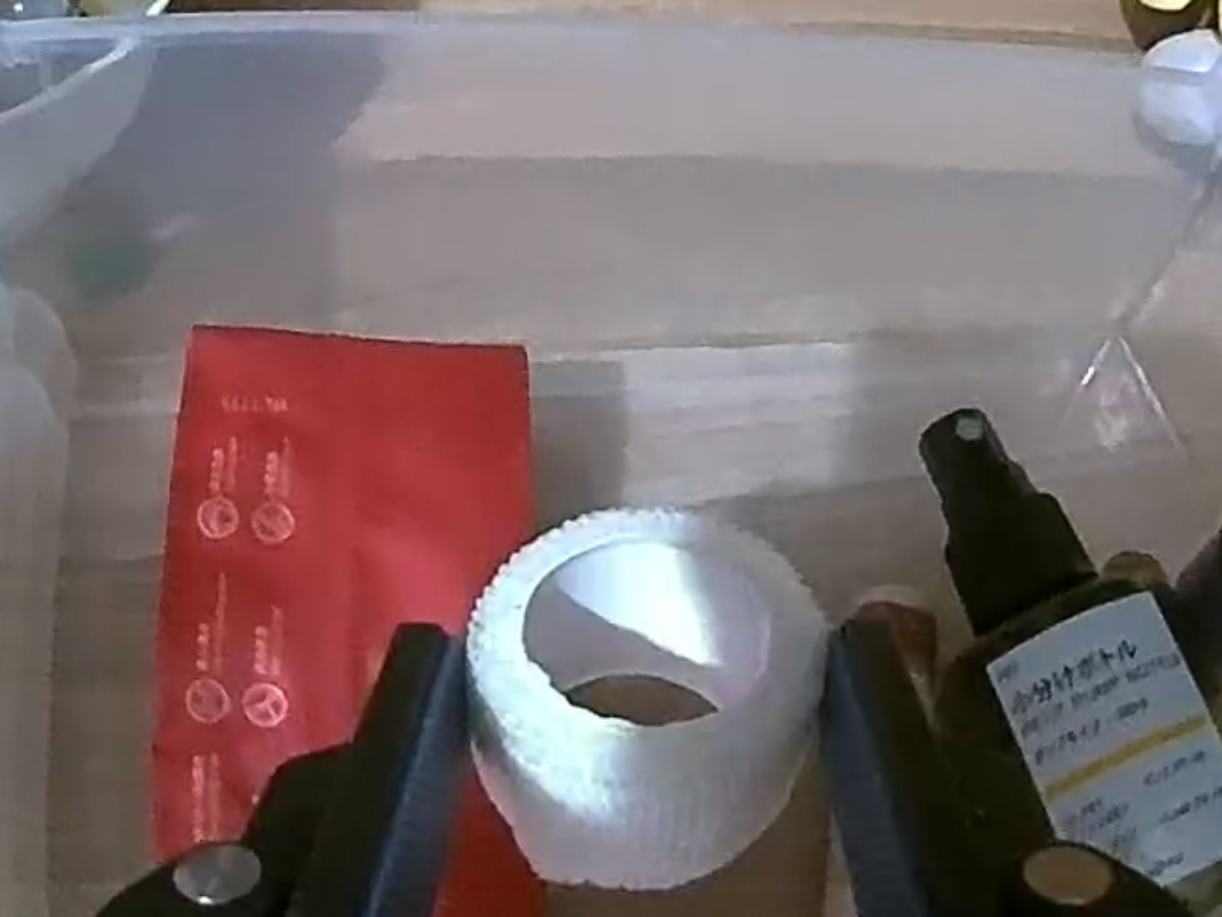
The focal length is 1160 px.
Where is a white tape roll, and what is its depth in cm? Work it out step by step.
Location: (667, 595)
Edges: (473, 699), (816, 699)
Span in the image = 816 - 473 = 343 px
Actual span ≈ 3.5 cm
Depth = focal length · actual span / span in the image = 1160 · 3.5 / 343 = 11.8 cm
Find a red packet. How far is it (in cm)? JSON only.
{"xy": [353, 494], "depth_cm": 16.7}
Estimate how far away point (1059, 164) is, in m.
0.22
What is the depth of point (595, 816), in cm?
10.8
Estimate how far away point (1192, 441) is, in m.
0.24
